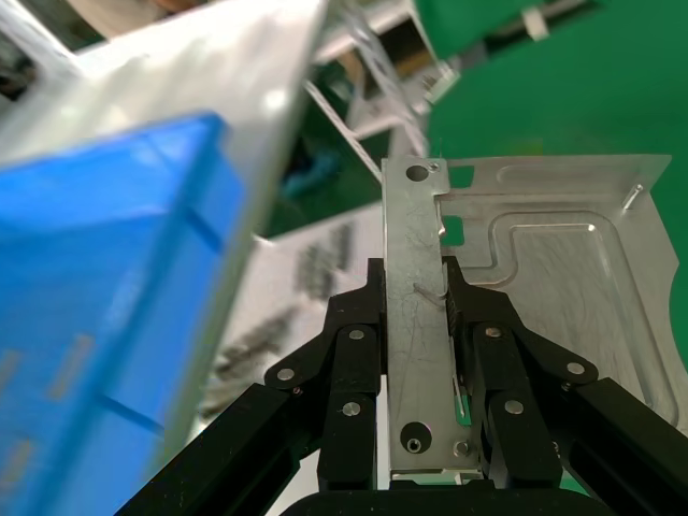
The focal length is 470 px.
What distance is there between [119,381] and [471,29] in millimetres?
1351

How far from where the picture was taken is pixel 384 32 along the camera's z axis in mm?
1581

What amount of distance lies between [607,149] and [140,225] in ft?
1.712

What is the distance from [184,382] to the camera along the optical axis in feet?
0.913

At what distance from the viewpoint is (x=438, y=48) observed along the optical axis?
4.404 ft

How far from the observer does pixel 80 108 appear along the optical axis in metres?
0.696

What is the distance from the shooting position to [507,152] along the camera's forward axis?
0.630 metres

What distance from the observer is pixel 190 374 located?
0.922ft

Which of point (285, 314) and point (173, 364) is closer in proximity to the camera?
point (173, 364)

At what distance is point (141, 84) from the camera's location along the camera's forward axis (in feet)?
2.173

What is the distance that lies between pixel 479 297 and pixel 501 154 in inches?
21.75

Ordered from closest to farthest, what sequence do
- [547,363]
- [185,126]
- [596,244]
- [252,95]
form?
1. [547,363]
2. [596,244]
3. [185,126]
4. [252,95]

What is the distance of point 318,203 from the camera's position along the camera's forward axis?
2.306 meters

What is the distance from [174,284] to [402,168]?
0.573 feet

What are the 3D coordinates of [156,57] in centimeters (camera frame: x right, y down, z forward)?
(-26.7, -28.8, 69.3)

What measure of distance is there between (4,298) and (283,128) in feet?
0.976

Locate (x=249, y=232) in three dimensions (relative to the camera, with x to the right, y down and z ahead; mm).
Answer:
(-68, -18, 351)

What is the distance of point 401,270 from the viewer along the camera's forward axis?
0.503 ft

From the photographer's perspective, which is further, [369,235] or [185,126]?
[369,235]

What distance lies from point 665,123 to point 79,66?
2.813 feet

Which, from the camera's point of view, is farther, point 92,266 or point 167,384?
point 92,266

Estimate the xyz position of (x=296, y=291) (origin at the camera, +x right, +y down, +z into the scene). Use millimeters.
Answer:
(-87, 63, 881)

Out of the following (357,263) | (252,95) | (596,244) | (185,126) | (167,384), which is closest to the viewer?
(596,244)
